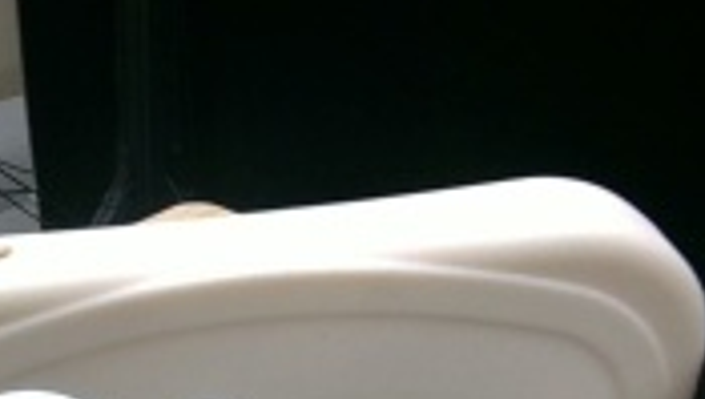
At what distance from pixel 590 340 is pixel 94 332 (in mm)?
45

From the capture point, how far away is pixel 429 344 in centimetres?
8.0

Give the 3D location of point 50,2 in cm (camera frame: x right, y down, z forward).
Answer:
(-46.1, -30.4, 130.0)

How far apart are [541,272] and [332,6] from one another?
116.9cm

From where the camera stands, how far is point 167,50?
137.3cm

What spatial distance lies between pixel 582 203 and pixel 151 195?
1.43 m

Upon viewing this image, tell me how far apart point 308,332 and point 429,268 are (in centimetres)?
1.2

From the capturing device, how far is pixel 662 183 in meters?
1.07

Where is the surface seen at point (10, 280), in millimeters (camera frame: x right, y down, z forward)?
(-29, 7, 71)

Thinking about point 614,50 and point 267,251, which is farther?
point 614,50

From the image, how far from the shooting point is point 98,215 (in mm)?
1511

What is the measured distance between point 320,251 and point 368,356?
0.01m

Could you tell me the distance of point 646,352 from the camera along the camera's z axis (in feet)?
0.28

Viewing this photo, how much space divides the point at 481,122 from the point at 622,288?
1086mm

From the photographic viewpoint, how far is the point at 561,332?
0.08 metres

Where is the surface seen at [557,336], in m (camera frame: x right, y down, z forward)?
(0.018, 0.013, 0.083)

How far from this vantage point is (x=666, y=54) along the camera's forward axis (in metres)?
1.02

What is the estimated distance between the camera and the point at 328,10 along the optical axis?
122.6 centimetres

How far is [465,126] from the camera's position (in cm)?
117.0
